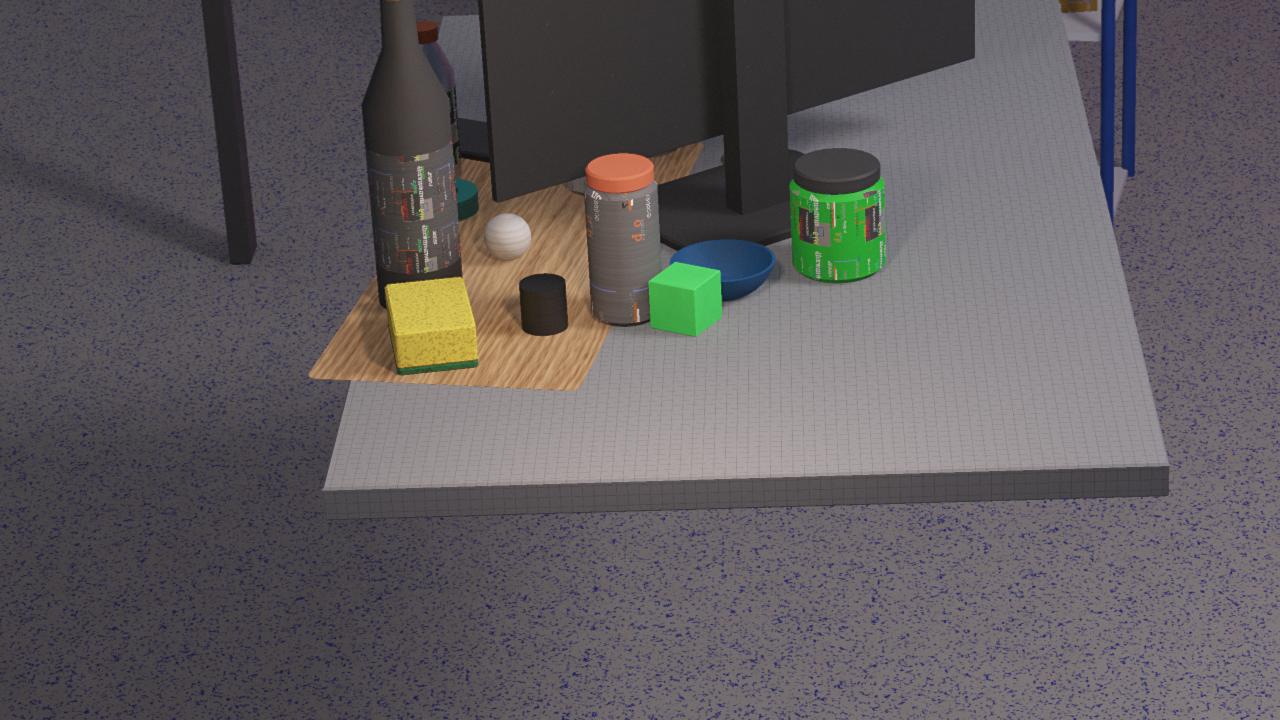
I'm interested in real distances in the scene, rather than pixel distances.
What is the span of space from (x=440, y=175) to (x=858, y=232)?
37.1 cm

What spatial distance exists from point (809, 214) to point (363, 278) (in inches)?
81.06

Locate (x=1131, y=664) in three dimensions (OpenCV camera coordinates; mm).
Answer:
(559, 347, 3872)

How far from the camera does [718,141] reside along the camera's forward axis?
10.959 feet

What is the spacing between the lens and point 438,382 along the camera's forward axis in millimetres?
2872

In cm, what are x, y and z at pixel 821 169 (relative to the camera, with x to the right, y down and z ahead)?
(16.0, -16.8, 299.5)

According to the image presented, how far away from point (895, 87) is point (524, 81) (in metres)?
0.592

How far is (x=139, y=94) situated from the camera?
18.775 feet

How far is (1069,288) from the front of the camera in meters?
2.982

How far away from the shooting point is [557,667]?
3.930m

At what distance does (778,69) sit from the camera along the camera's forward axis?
3.109 m

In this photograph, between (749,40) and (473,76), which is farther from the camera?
(473,76)

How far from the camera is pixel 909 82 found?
346.2 centimetres

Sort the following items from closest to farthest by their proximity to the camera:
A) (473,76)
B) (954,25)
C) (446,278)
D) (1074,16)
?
(446,278) → (954,25) → (473,76) → (1074,16)

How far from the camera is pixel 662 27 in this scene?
3050 mm

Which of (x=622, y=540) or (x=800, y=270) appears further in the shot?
(x=622, y=540)

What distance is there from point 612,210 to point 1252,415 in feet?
5.720

